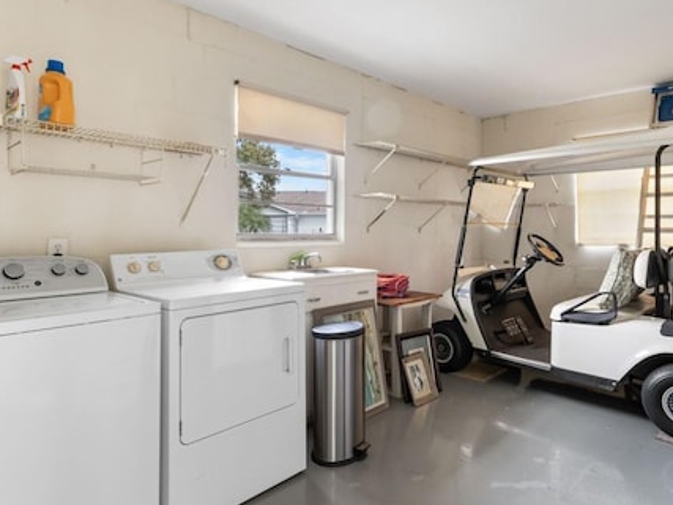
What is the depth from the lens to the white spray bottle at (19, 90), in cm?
200.2
